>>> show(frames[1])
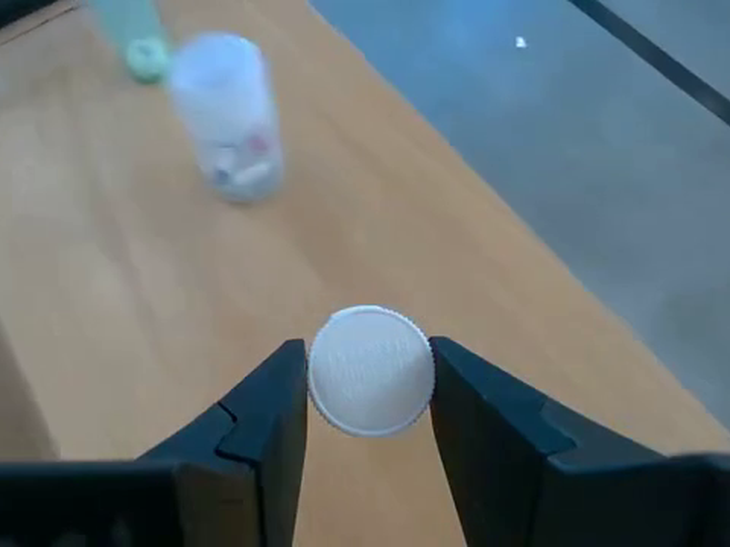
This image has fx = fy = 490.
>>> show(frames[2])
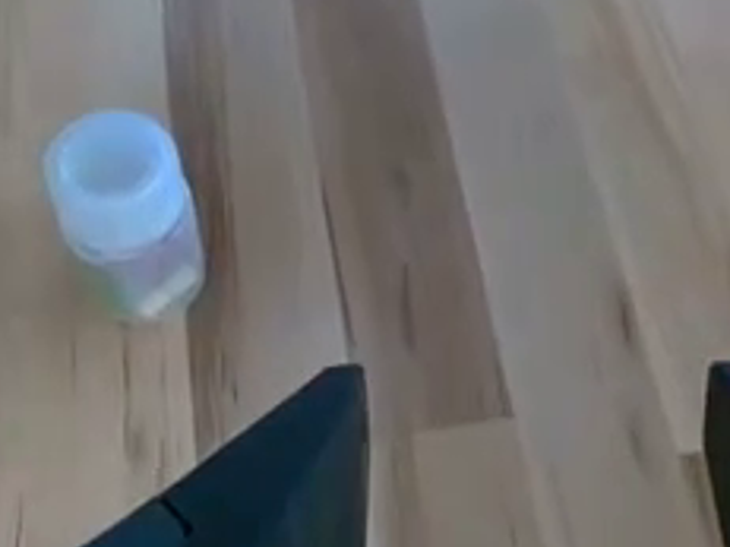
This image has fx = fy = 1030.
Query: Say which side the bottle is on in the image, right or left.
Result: Left.
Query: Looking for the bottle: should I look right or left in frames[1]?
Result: Left.
